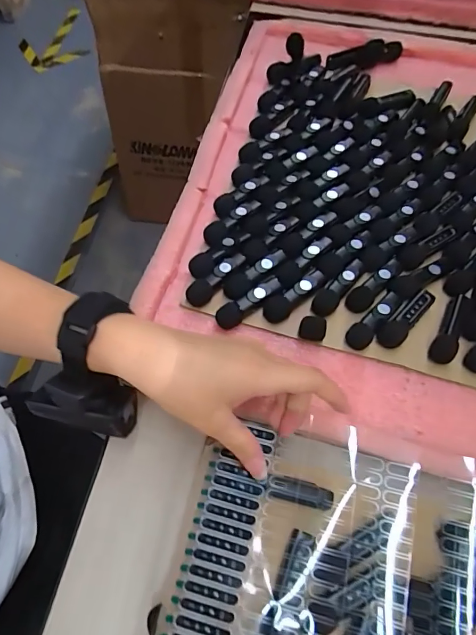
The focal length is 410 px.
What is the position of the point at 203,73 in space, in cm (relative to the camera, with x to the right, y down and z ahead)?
(-8.1, -52.8, 93.7)

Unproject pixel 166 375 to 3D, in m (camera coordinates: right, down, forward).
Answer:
(-0.041, 0.034, 0.229)

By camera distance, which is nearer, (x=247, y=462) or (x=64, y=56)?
(x=247, y=462)

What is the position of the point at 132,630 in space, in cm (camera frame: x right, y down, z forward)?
(-6.8, 20.1, 24.7)

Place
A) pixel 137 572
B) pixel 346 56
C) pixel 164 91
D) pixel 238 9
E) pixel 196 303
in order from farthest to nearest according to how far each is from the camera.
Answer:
pixel 164 91
pixel 238 9
pixel 346 56
pixel 196 303
pixel 137 572

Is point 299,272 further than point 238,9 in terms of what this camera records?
No

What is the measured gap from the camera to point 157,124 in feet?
3.463

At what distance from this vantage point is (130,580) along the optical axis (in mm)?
263

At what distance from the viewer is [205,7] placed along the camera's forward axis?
0.833 meters

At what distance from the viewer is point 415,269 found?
1.216ft

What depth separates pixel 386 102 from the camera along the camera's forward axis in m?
0.472

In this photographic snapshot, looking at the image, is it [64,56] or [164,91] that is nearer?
[164,91]

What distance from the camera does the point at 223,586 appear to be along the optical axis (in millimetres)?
236

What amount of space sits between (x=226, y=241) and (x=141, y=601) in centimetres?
28.3

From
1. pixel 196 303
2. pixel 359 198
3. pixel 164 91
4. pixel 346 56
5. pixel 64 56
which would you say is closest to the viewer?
pixel 196 303

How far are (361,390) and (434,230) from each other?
171 mm

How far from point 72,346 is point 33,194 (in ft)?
4.969

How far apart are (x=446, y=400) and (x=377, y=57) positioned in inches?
16.12

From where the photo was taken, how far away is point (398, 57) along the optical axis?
528mm

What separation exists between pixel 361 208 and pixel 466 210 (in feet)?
0.322

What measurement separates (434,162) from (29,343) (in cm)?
41.0

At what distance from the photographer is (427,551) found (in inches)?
11.09

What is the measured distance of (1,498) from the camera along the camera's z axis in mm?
328
